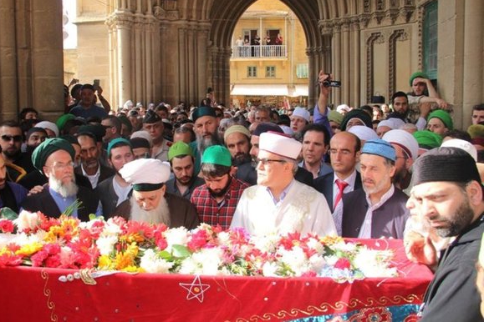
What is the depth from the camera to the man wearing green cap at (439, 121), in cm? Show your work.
Opposite edges: (426, 123), (453, 122)
Actual size parallel to the image plane ≈ 30.2 cm
Apparent size = sqrt((453 - 426)^2 + (123 - 122)^2) = 27 px
Focal length ≈ 650 px
Depth = focal length * actual size / apparent size = 650 * 30.2 / 27 = 727.0 cm
